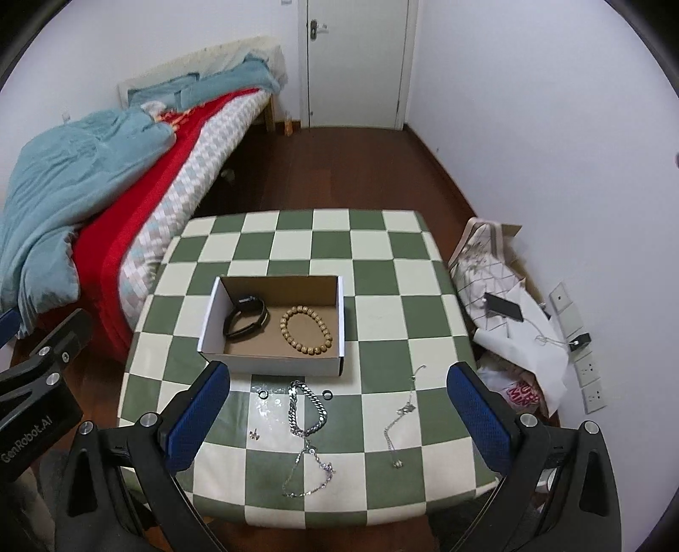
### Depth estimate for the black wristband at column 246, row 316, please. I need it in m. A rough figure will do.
I'd estimate 0.40 meters.

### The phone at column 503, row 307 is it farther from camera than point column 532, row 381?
yes

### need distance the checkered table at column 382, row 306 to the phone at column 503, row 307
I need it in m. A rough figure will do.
About 0.53 meters.

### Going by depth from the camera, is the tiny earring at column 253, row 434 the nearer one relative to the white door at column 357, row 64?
yes

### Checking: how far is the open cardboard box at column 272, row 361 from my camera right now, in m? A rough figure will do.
0.30 meters.

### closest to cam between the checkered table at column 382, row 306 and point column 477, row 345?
The checkered table at column 382, row 306, I think.

